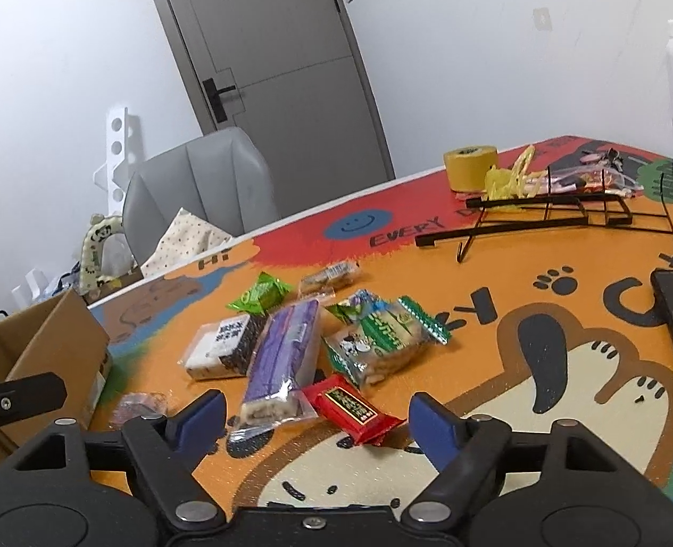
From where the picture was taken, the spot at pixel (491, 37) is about 866 mm away.
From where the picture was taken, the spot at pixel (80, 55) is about 1475 mm away.
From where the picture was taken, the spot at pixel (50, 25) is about 1346 mm away.
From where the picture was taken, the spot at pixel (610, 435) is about 173 mm away.
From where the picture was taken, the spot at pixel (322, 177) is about 2062 mm away.
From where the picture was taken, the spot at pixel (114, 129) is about 1635 mm away.
